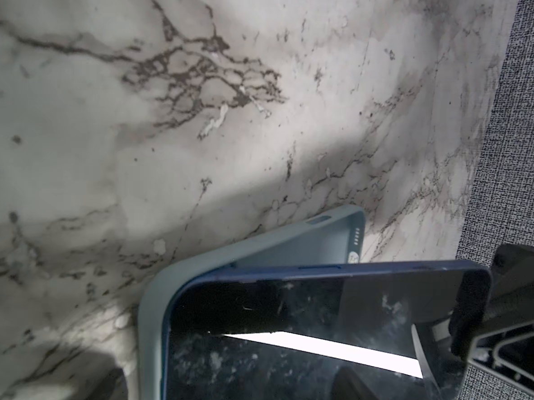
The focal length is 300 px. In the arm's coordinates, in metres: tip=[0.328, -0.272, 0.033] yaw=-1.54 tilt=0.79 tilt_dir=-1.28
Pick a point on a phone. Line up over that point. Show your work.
Phone: pixel (265, 331)
Where the gripper would land: (208, 373)
Error right in the picture ≈ 0.020 m
Error up in the picture ≈ 0.008 m
Picture right, in the arm's axes = (cos(yaw), sin(yaw)) = (cos(-1.54), sin(-1.54)) = (0.031, -1.000)
Picture up, in the arm's axes = (-sin(yaw), cos(yaw)) = (1.000, 0.031)
Move = error right × picture right + error up × picture up = 0.020 × (0.031, -1.000) + 0.008 × (1.000, 0.031) = (0.009, -0.020) m
New position = tip + move = (0.328, -0.272) + (0.009, -0.020) = (0.337, -0.292) m
Length of the move = √(0.009² + (-0.020)²) = 0.022 m
Lined up to begin with (within 0.02 m)? 0.022 ≥ 0.02, so no
